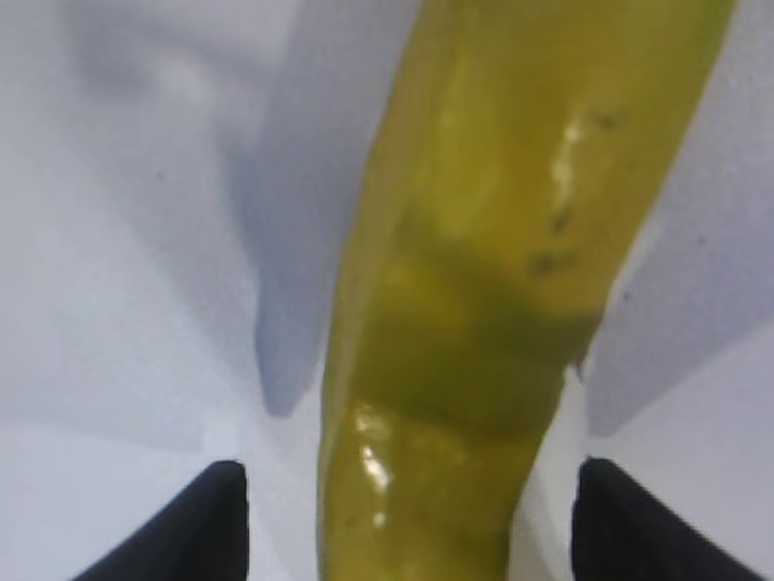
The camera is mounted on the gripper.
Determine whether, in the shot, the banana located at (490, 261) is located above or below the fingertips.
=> above
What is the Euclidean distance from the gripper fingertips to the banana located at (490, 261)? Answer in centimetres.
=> 6.1
